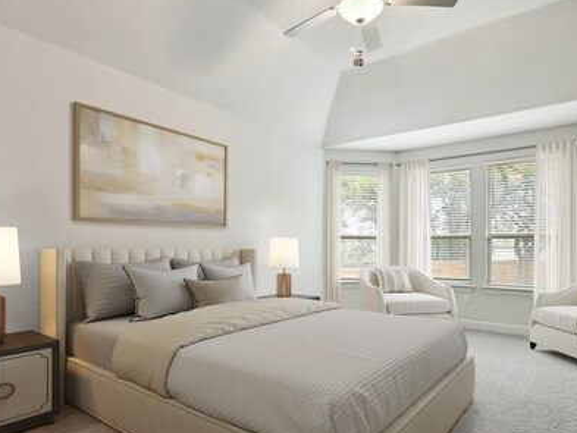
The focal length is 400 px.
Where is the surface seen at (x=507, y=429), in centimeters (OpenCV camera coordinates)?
(137, 133, 239)

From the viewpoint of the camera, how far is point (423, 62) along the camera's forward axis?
4.57 m

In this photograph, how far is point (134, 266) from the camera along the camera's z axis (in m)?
3.17

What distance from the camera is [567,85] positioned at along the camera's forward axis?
13.3ft

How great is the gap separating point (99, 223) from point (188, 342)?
1.75 metres

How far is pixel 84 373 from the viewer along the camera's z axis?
2.58 m

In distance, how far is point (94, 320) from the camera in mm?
2831

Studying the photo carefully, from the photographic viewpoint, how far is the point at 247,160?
4.82 meters

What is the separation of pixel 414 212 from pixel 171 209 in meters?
3.64

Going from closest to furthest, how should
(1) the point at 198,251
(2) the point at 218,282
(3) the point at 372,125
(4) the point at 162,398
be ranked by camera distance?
(4) the point at 162,398 → (2) the point at 218,282 → (1) the point at 198,251 → (3) the point at 372,125

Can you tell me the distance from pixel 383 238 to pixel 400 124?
1.76 m

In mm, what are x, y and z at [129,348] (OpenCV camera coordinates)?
(-908, 762, 2234)

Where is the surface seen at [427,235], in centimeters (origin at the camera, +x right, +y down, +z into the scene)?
(205, 30, 587)

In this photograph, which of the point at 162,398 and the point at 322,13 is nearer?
the point at 162,398

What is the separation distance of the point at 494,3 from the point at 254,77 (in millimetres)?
2302

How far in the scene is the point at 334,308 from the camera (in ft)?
10.7

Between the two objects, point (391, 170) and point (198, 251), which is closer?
point (198, 251)

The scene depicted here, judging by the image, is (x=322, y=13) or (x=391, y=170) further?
(x=391, y=170)

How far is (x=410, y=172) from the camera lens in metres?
6.03

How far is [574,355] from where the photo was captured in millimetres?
3707

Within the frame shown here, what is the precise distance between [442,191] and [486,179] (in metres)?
0.60

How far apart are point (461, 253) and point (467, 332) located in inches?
43.8

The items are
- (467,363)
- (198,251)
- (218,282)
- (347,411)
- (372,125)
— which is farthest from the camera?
(372,125)
